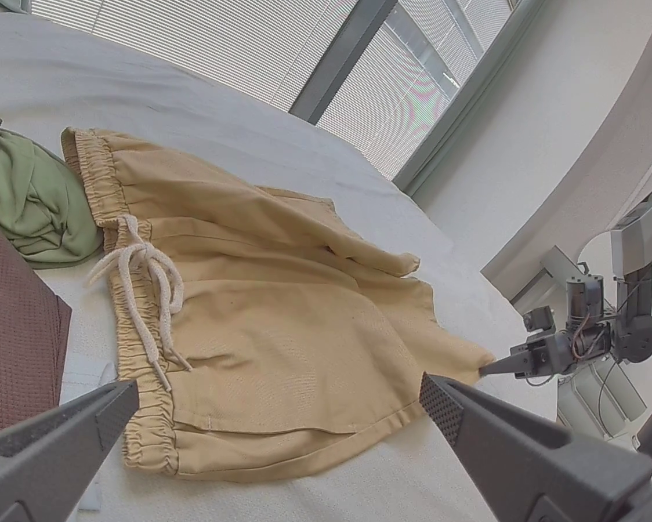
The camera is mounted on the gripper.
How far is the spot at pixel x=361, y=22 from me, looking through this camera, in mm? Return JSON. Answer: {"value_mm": 1167}
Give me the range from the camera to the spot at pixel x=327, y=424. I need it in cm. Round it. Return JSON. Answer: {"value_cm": 22}
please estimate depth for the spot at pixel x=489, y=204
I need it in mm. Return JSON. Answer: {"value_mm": 1889}
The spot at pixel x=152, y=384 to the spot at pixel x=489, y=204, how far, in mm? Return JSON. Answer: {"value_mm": 2154}
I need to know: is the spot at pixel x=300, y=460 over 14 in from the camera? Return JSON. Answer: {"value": false}
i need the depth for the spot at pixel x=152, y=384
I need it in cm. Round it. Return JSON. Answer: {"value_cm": 15}
